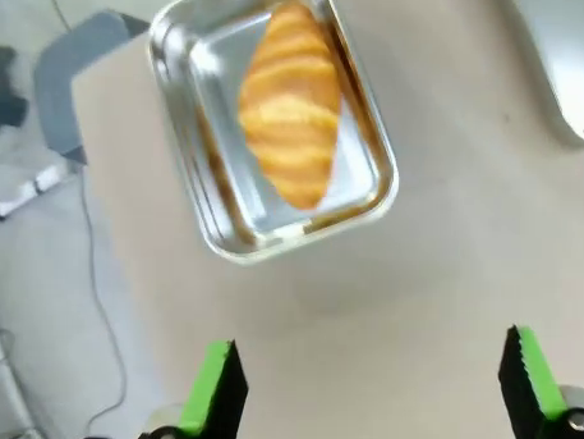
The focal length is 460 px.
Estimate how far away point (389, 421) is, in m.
0.33
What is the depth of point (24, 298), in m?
1.37
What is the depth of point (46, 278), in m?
1.35
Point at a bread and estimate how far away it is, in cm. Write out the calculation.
Location: (290, 90)
Endpoints: (239, 98), (339, 111)
Apparent size = √((339 − 239)² + (111 − 98)²) = 101 px
Physical size ≈ 6.6 cm
Distance from the camera = focal length × physical size ÷ apparent size = 460 × 6.6 ÷ 101 = 30.1 cm
